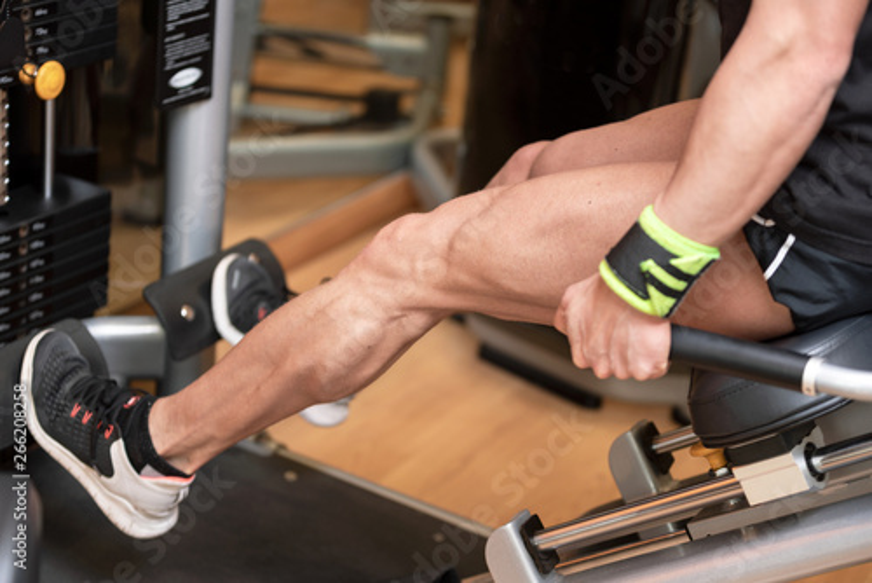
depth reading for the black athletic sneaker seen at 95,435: 7.1 feet
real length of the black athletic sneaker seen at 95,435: 0.9 feet
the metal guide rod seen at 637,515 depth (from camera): 6.7 feet
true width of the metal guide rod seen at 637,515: 0.1 feet
